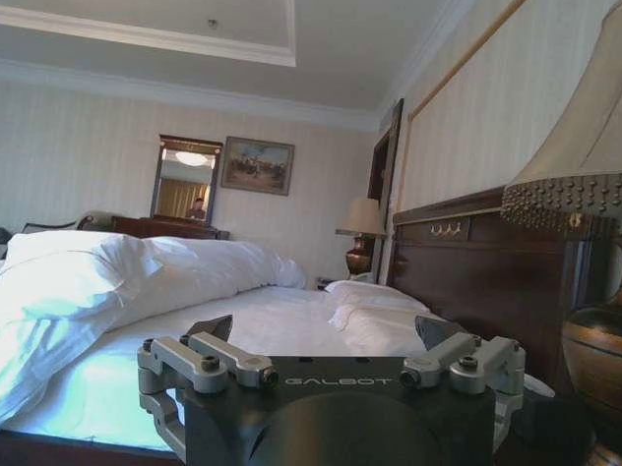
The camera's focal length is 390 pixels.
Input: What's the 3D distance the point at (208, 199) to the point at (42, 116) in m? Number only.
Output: 2.07
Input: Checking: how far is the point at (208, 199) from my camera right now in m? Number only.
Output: 4.25
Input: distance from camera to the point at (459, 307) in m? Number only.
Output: 1.51
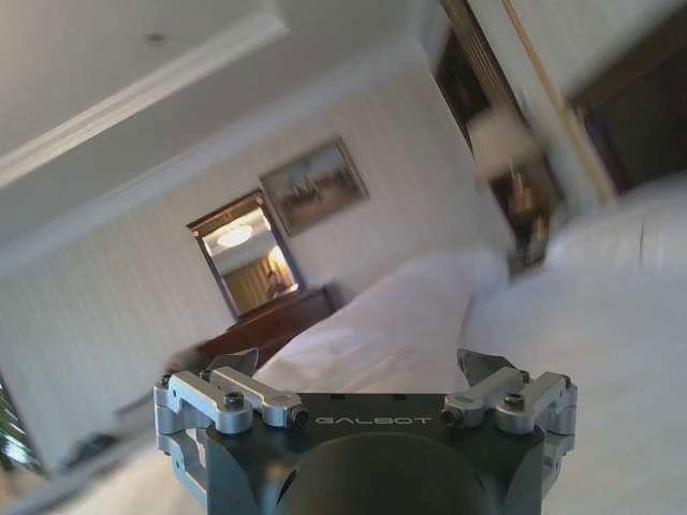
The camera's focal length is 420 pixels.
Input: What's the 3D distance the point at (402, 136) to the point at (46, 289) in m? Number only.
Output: 3.39
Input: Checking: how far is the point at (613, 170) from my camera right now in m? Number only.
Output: 1.66
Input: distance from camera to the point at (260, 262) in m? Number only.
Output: 3.54
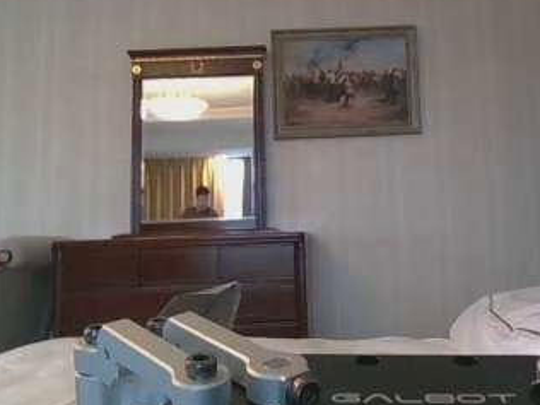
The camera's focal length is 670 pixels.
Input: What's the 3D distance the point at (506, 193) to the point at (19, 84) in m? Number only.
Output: 2.57
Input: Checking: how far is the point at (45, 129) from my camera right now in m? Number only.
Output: 3.59
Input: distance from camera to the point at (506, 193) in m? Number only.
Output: 3.29
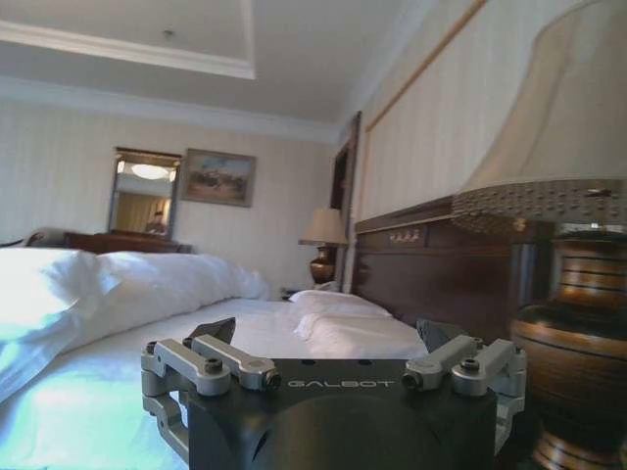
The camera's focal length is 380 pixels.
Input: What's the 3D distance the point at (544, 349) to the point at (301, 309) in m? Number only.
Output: 1.69
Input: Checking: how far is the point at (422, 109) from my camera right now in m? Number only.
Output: 1.85
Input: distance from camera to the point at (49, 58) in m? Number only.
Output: 3.38
